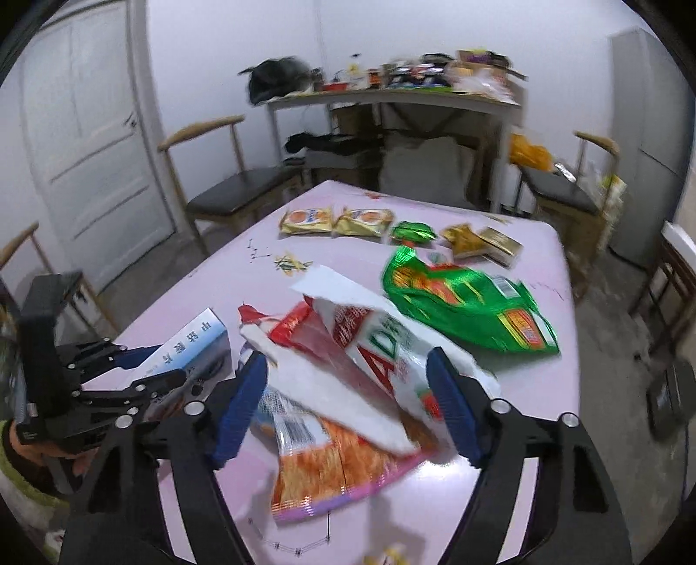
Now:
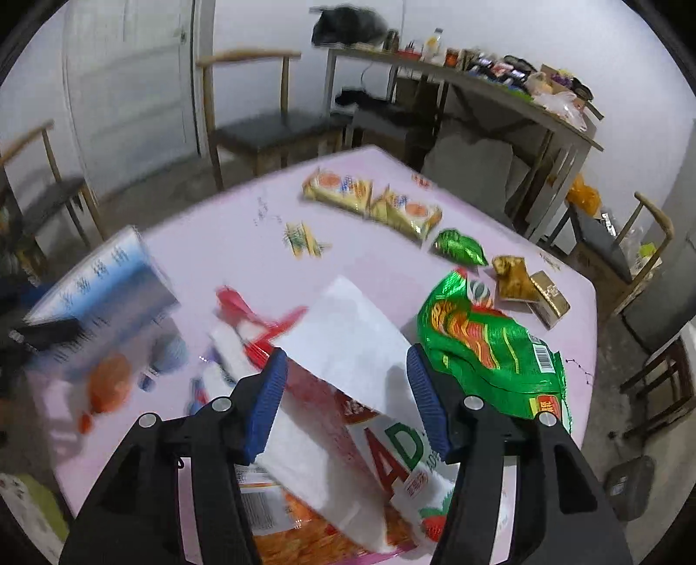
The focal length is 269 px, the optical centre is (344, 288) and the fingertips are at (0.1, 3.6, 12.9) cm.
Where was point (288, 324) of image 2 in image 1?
[293, 311]
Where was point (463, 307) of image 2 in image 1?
[420, 270]
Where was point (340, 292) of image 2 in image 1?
[318, 271]
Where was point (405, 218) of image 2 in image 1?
[363, 225]
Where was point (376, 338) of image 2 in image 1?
[351, 292]
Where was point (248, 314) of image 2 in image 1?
[263, 317]
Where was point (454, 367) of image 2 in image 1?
[417, 302]
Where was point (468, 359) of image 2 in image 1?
[429, 296]
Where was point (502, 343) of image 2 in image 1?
[463, 286]
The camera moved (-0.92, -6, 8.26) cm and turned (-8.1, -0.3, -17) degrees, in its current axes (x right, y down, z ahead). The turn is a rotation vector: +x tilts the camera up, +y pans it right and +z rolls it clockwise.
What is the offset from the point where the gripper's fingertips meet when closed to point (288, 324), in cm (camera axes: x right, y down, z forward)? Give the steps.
Same point in image 1: (293, 311)
Lens distortion: small
Corrected for the turn = (293, 311) rotated by (8.1, 0.3, 17) degrees = (295, 258)
Shift in y = 258 - 324 = -66 px
Pixels from centre = 258 - 288 = -30 px
Depth = (focal length × move down - pixels from centre × move ahead) / shift = (269 × (-6) - (-30) × 8.26) / (-66) = (-1614 - (-247.8)) / (-66) = -1366.2 / (-66) = 20.7 cm
Right of the camera = (x - centre x) × depth / focal length = (288 - 344) × 20.7 / 269 = -4.3 cm
Down from the camera = (y - centre y) × depth / focal length = (324 - 288) × 20.7 / 269 = 2.8 cm
From the fingertips = (right, down, depth) - fingertips = (-4.3, 2.8, 20.7) - (0.1, 3.6, 12.9) = (-4.4, -0.8, 7.8) cm
Between the fingers? no
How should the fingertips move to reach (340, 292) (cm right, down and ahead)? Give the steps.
Same point in image 1: (318, 271)
Lens distortion: small
Corrected for the turn = (318, 271) rotated by (8.1, 0.3, 17) degrees = (331, 226)
Shift in y = 226 - 292 = -66 px
Pixels from centre = 226 - 288 = -62 px
Depth = (focal length × move down - pixels from centre × move ahead) / shift = (269 × (-6) - (-62) × 8.26) / (-66) = (-1614 - (-512.12)) / (-66) = -1101.88 / (-66) = 16.7 cm
Right of the camera = (x - centre x) × depth / focal length = (340 - 344) × 16.7 / 269 = -0.2 cm
Down from the camera = (y - centre y) × depth / focal length = (292 - 288) × 16.7 / 269 = 0.2 cm
From the fingertips = (right, down, depth) - fingertips = (-0.2, 0.2, 16.7) - (0.1, 3.6, 12.9) = (-0.3, -3.4, 3.8) cm
Between the fingers? no
